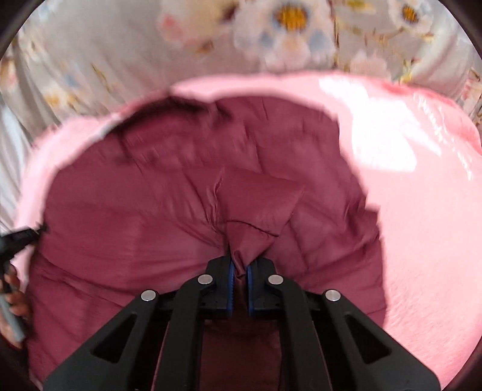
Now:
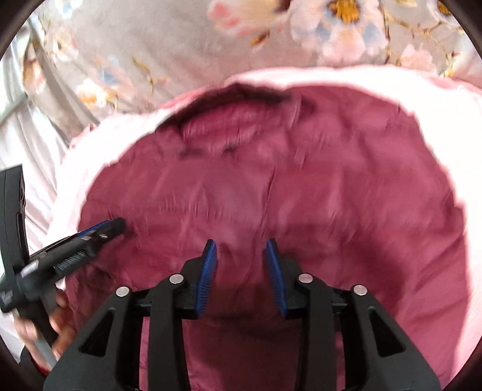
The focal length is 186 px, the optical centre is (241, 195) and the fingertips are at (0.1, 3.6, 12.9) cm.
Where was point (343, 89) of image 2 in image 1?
[266, 98]
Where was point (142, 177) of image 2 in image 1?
[92, 182]
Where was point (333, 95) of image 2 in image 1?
[251, 104]
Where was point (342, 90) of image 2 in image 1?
[263, 99]
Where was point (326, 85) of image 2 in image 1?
[251, 95]
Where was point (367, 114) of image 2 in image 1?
[283, 121]
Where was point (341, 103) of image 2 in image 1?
[256, 111]
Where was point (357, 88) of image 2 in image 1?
[284, 96]
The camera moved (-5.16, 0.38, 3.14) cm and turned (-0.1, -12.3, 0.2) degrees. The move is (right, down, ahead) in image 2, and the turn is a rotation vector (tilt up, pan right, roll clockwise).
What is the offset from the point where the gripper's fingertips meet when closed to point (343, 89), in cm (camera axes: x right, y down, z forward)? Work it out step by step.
In image 1: (266, 98)
Lens distortion: too large to triangulate
Estimated depth ≈ 18.4 cm
Right of the camera ≈ 13.2 cm
Down from the camera ≈ -13.7 cm
Offset = (right, down, depth) − fingertips = (13.2, -13.7, 18.4) − (0.1, 3.6, 12.9) = (13.1, -17.3, 5.5) cm
Between the fingers? no
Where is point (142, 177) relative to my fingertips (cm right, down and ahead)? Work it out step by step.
In image 1: (92, 182)
Lens distortion: too large to triangulate
Estimated depth ≈ 24.9 cm
Right of the camera ≈ -14.6 cm
Down from the camera ≈ -2.7 cm
Offset = (right, down, depth) − fingertips = (-14.6, -2.7, 24.9) − (0.1, 3.6, 12.9) = (-14.7, -6.3, 12.0) cm
Between the fingers? no
